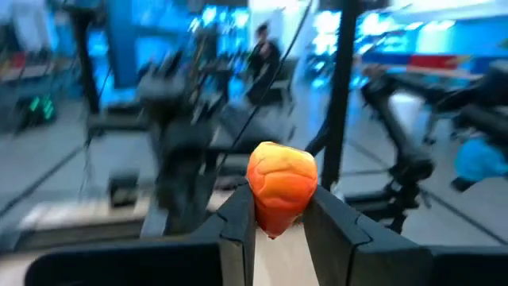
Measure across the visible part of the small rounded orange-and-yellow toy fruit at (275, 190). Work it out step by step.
Actual span ≈ 2.2 cm
Endpoints: (249, 183), (309, 201)
Span in pixels = √((309 - 249)² + (201 - 183)²) = 63 px
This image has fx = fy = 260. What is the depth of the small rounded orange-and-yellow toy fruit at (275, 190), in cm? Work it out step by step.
Distance from the camera = focal length · actual span / span in pixels = 260 · 2.2 / 63 = 9.1 cm
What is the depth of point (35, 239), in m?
0.545
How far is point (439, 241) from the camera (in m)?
1.784
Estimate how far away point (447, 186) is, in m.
2.440
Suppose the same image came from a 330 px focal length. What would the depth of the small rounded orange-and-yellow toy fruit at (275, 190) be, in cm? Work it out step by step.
Distance from the camera = focal length · actual span / span in pixels = 330 · 2.2 / 63 = 11.5 cm
